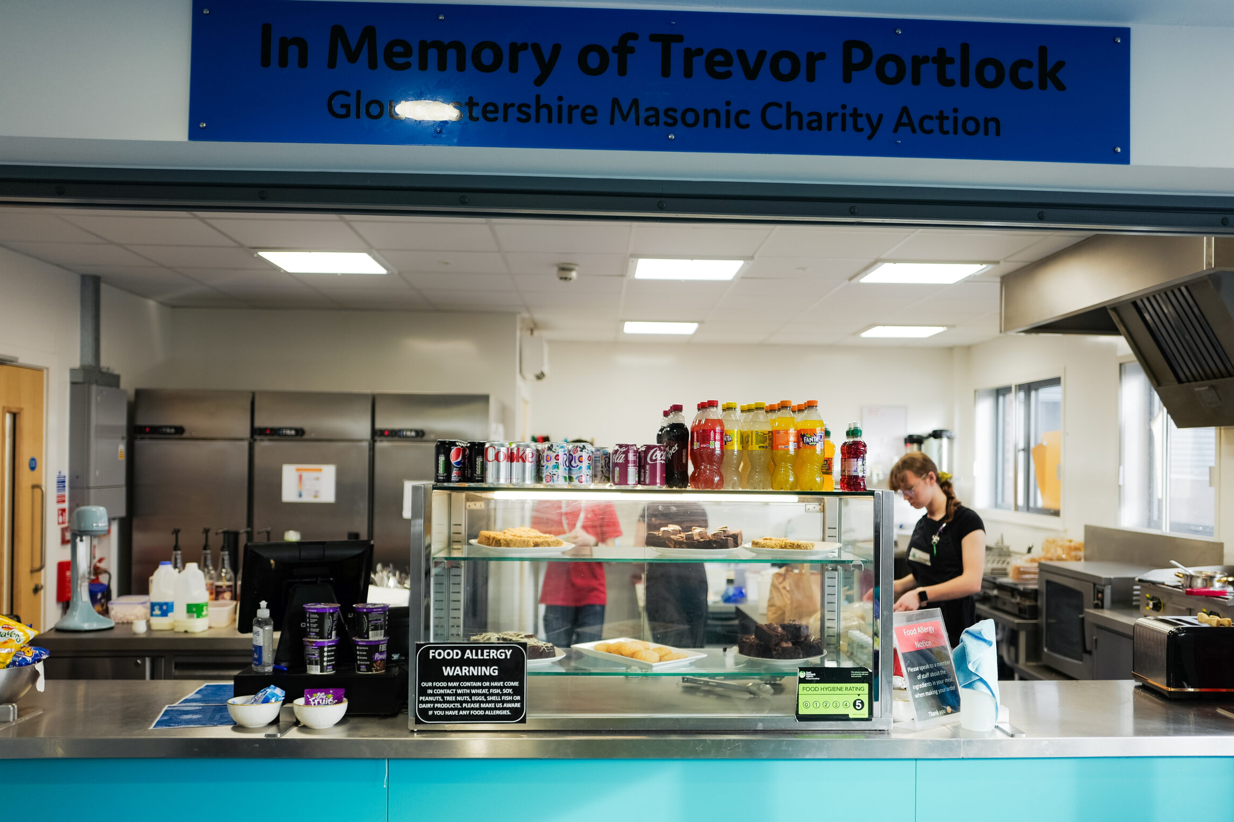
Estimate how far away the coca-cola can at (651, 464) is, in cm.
227.0
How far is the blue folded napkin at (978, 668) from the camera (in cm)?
226.6
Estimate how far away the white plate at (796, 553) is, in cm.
236.1
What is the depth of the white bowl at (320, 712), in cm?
214.5
